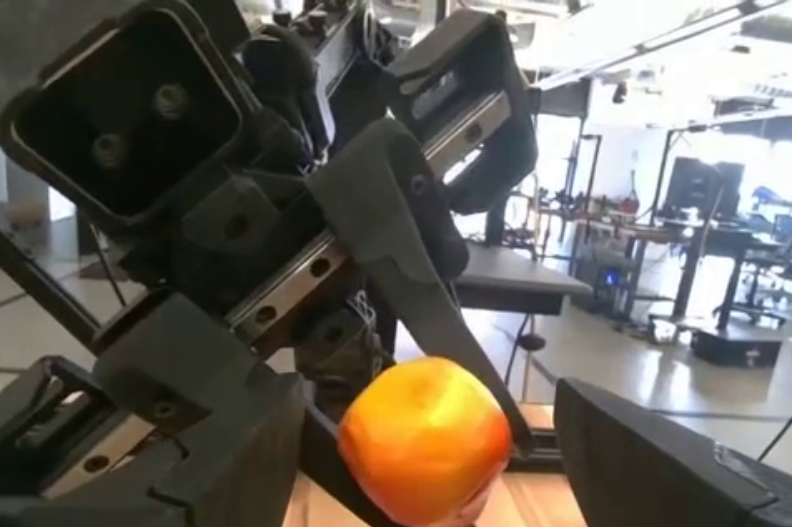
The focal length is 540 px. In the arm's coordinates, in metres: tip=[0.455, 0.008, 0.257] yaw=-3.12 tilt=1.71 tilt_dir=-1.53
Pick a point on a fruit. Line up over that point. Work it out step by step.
Fruit: at (425, 441)
Spot straight below the gripper: (442, 393)
Offset right in the picture ≈ -0.004 m
Offset up in the picture ≈ -0.017 m
Picture right, in the arm's axes = (cos(yaw), sin(yaw)) = (cos(-3.12), sin(-3.12)) = (-1.000, -0.022)
Picture up, in the arm's axes = (-sin(yaw), cos(yaw)) = (0.022, -1.000)
Move = offset right * picture right + offset up * picture up = -0.004 * (-1.000, -0.022) + (-0.017) * (0.022, -1.000) = (0.004, 0.017) m
Goal = tip + move = (0.455, 0.008) + (0.004, 0.017) = (0.459, 0.025) m
Distance to move = sqrt(0.004^2 + 0.017^2) = 0.017 m
Lined up before moving (within 0.02 m)? 0.017 < 0.02, so yes
